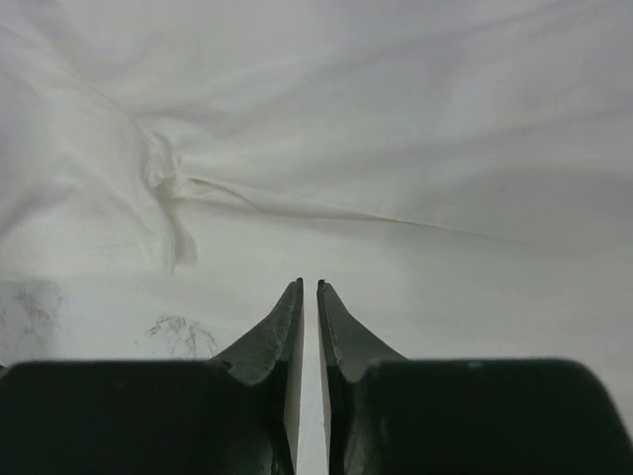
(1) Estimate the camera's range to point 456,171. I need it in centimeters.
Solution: Around 20.3 centimeters.
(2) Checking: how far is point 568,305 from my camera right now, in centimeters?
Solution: Around 20.5 centimeters.
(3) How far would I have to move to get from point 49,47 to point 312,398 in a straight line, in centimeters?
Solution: Around 30.4 centimeters.
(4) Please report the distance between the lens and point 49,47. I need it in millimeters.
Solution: Around 267 millimeters.
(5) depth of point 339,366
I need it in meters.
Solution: Around 0.074 meters.
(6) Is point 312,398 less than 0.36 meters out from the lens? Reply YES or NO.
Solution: YES.
